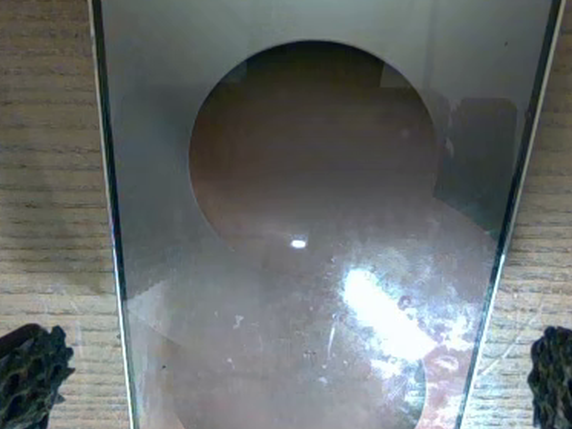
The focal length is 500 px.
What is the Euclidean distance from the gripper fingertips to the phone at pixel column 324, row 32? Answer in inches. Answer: 2.4 in
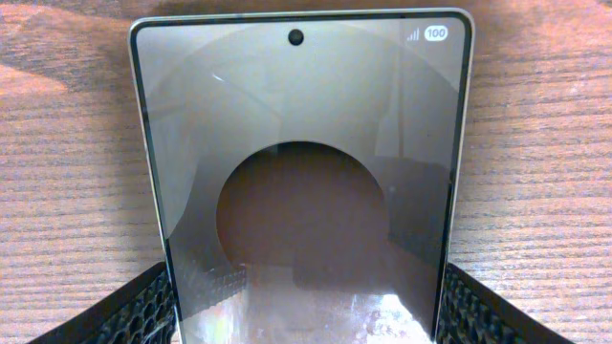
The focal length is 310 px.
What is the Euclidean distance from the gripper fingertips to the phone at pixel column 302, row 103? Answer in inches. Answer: 2.2 in
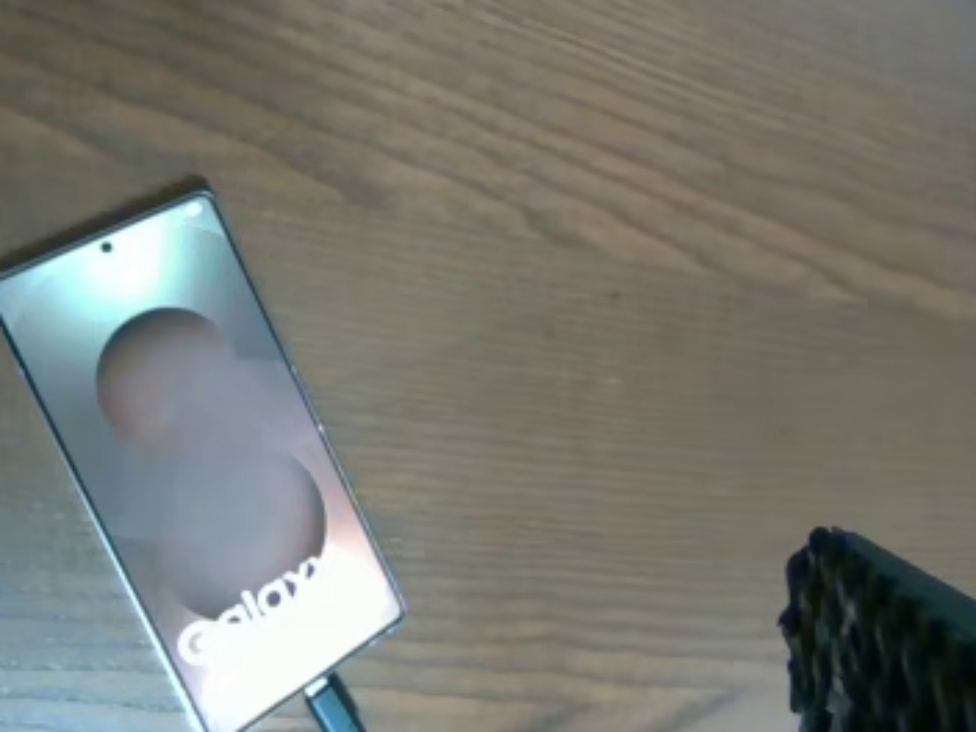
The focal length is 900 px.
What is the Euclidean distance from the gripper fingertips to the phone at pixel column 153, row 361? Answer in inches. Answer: 8.1 in
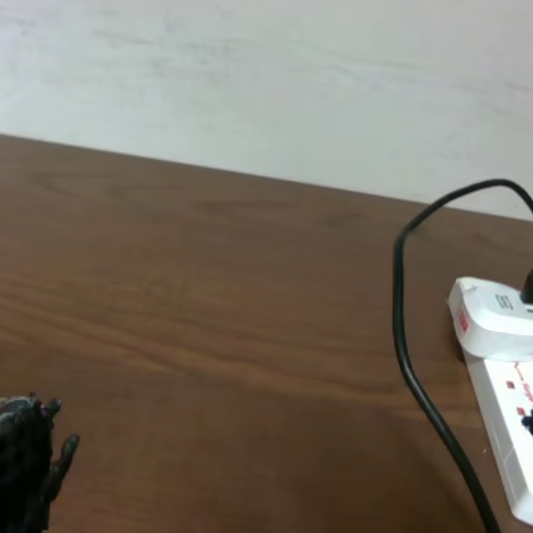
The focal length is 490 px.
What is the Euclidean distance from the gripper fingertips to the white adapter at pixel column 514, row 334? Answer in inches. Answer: 11.0 in
